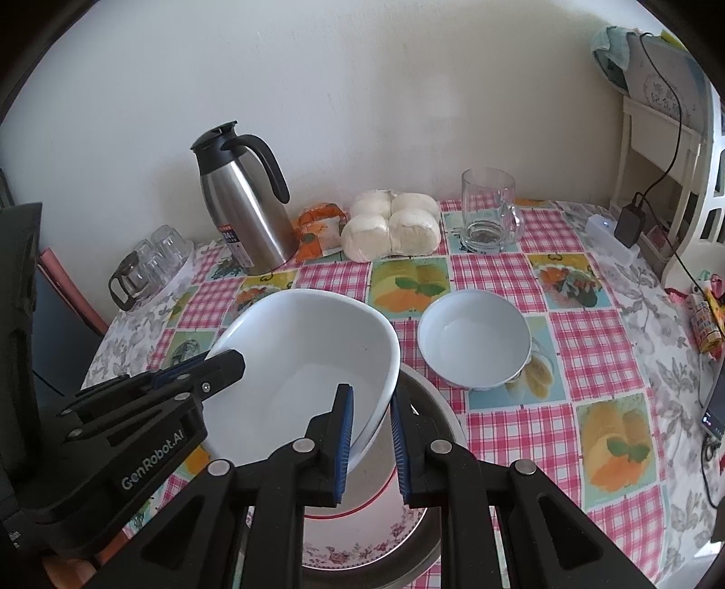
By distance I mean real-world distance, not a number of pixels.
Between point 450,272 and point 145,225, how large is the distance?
34.85 inches

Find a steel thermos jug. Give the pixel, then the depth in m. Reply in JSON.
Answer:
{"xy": [249, 212], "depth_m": 0.401}

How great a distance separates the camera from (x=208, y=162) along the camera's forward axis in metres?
0.332

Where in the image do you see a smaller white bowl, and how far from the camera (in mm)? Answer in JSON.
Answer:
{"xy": [474, 340], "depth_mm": 280}

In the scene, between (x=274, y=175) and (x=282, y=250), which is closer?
(x=274, y=175)

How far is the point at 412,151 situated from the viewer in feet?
1.570

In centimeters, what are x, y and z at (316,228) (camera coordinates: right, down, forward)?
(-8.8, -15.6, 45.6)

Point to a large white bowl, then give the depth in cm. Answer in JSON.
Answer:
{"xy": [308, 344], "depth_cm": 16.7}

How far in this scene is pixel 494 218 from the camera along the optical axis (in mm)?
345

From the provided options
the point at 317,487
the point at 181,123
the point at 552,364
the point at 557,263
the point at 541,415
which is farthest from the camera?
the point at 181,123

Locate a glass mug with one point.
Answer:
(490, 212)

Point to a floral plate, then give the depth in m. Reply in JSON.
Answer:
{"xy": [362, 539], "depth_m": 0.172}

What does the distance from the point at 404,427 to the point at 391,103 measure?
54.1 cm

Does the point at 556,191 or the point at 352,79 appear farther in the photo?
the point at 556,191

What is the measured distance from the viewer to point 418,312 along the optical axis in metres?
0.353

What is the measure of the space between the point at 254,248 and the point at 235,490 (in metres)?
0.450

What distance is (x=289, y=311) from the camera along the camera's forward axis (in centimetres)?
16.3

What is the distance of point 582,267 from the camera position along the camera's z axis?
337 mm

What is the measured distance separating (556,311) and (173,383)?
1.294 feet

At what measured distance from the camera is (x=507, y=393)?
0.261m

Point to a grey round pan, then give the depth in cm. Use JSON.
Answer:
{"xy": [434, 407], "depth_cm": 21.5}

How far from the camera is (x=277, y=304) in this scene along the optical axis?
0.527 feet

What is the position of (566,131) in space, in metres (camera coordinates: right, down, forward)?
(0.412, -0.389, 0.364)
